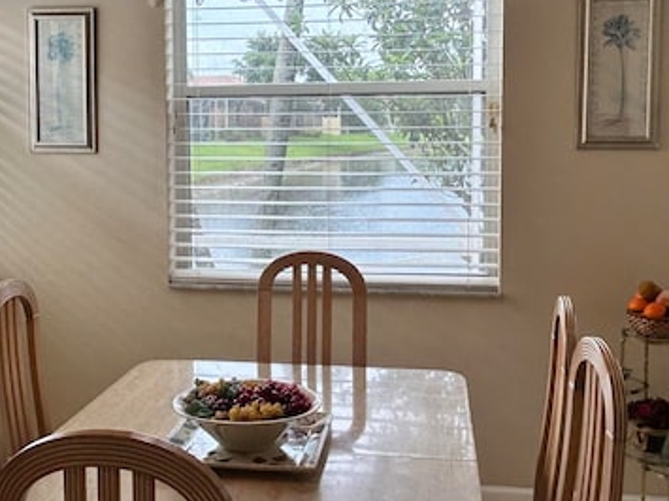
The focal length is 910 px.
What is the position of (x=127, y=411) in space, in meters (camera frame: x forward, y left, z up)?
(2.13, 0.49, -0.38)

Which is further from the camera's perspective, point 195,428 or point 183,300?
point 183,300

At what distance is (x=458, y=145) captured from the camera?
326cm

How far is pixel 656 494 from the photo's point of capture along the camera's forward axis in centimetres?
328

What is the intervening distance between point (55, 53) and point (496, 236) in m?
1.76

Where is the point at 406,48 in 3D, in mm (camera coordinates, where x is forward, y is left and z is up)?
(3219, -255, 723)

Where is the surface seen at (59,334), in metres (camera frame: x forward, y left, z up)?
(3.46, 1.06, -0.32)

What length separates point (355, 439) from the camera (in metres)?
2.00

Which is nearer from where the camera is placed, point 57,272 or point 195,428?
point 195,428

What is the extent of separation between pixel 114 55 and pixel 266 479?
2.03 meters

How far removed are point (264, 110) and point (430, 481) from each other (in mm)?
1857

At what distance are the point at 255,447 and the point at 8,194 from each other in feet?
6.66

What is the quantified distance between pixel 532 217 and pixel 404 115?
1.88 ft

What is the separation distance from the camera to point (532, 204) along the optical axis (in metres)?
3.18

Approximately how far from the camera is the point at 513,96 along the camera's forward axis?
3.13 m

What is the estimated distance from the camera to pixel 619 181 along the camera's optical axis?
123 inches

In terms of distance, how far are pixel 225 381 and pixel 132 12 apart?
183cm

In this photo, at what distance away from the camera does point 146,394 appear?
7.39ft

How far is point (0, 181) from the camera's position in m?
3.42

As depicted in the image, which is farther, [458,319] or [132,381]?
[458,319]

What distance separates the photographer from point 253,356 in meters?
3.37
